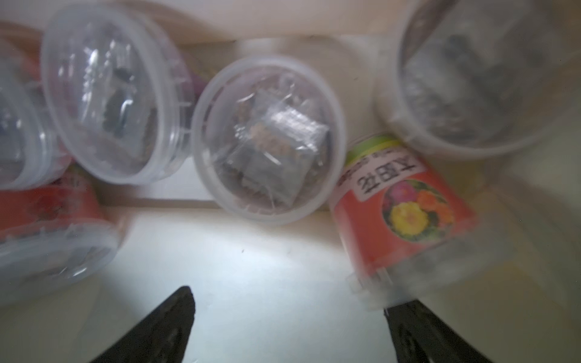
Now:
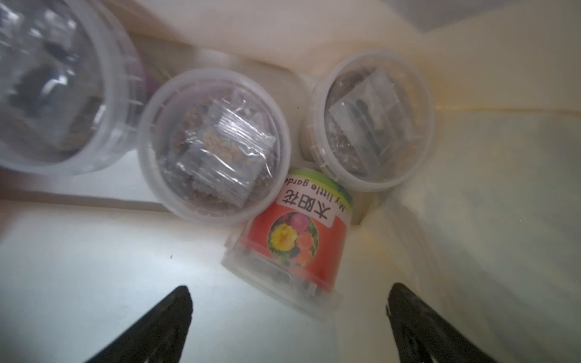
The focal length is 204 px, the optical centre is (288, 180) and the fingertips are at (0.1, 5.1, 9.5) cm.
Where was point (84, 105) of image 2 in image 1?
[149, 118]
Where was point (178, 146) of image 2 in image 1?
[228, 142]
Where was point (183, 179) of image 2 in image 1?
[234, 176]
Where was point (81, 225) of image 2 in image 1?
[173, 224]
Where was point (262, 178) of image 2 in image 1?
[312, 173]
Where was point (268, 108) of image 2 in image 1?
[318, 89]
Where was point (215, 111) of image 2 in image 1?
[261, 103]
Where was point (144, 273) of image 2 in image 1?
[223, 265]
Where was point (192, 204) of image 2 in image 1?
[243, 202]
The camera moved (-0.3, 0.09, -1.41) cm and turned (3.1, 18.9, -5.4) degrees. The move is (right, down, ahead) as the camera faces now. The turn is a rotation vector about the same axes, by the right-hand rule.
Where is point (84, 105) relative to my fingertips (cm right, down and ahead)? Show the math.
Same point in image 1: (149, 118)
Lens distortion: small
With the camera's turn undone = (149, 118) rotated by (-3.1, -18.9, 5.4) degrees = (31, 89)
Shift in x = 31 - 84 = -53 px
Pixels from centre = 31 - 288 = -257 px
Depth = (focal length * move right - pixels from centre * move ahead) / shift = (204 * (-0.3) - (-257) * (-1.41)) / (-53) = (-61.2 - 362.37) / (-53) = -423.57 / (-53) = 8.0 cm
Right of the camera = (x - centre x) * depth / focal length = (84 - 288) * 8.0 / 204 = -8.0 cm
Down from the camera = (y - centre y) * depth / focal length = (105 - 180) * 8.0 / 204 = -2.9 cm
From the fingertips = (right, down, depth) - fingertips = (-8.0, -2.9, 8.0) - (0.1, 5.1, 9.5) = (-8.1, -8.0, -1.5) cm
Between the fingers? no
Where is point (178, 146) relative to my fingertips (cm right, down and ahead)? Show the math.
Same point in image 1: (228, 142)
Lens distortion: small
With the camera's turn undone = (228, 142) rotated by (-3.1, -18.9, 5.4) degrees = (149, 138)
Shift in x = 149 - 178 = -29 px
Pixels from centre = 149 - 288 = -139 px
Depth = (focal length * move right - pixels from centre * move ahead) / shift = (204 * (-0.3) - (-139) * (-1.41)) / (-29) = (-61.2 - 195.99) / (-29) = -257.19 / (-29) = 8.9 cm
Right of the camera = (x - centre x) * depth / focal length = (178 - 288) * 8.9 / 204 = -4.8 cm
Down from the camera = (y - centre y) * depth / focal length = (146 - 180) * 8.9 / 204 = -1.5 cm
From the fingertips = (right, down, depth) - fingertips = (-4.8, -1.5, 8.9) - (0.1, 5.1, 9.5) = (-4.9, -6.6, -0.6) cm
Between the fingers? no
